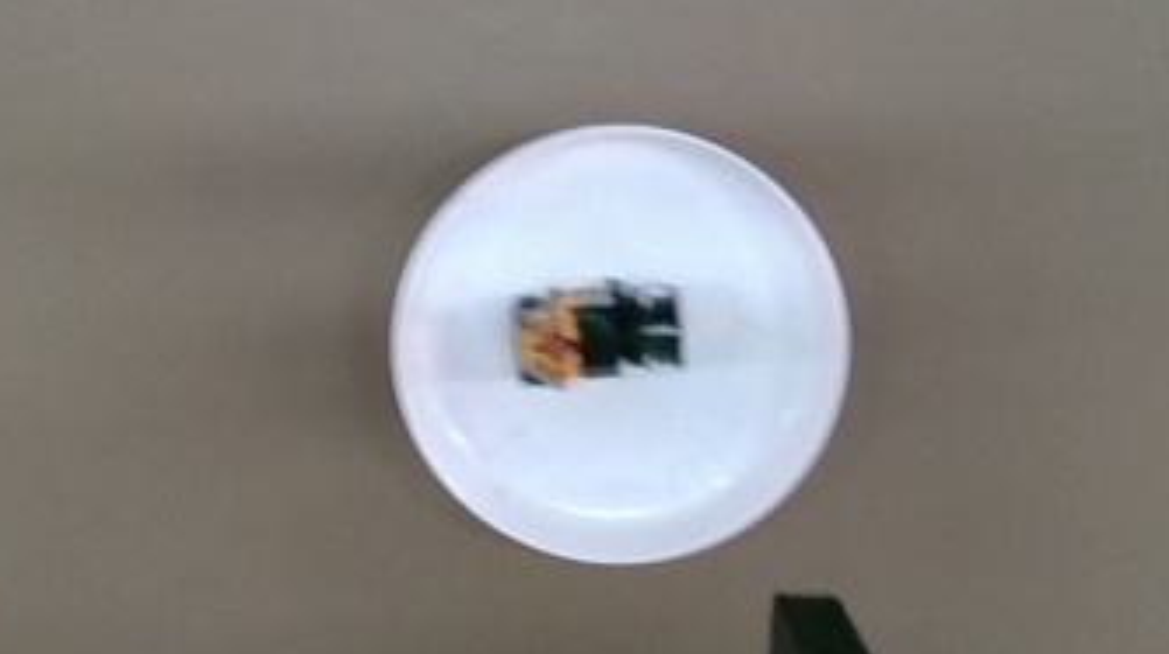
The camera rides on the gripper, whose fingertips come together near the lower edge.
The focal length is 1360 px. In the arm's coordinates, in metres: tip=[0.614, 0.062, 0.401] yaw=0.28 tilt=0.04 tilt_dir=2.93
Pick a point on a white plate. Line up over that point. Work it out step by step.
White plate: at (656, 463)
Going straight down, the gripper lands at: (471, 190)
Error right in the image: about 0.076 m
Error up in the image: about -0.120 m
Image right, in the arm's axes = (cos(yaw), sin(yaw)) = (cos(0.28), sin(0.28)) = (0.961, 0.276)
Image up, in the arm's axes = (-sin(yaw), cos(yaw)) = (-0.276, 0.961)
Move = error right * image right + error up * image up = 0.076 * (0.961, 0.276) + (-0.120) * (-0.276, 0.961) = (0.106, -0.094) m
Target = tip + move = (0.614, 0.062) + (0.106, -0.094) = (0.720, -0.032) m
Length of the move = sqrt(0.106^2 + (-0.094)^2) = 0.142 m
Lined up already (within 0.02 m)? 0.142 >= 0.02, so no
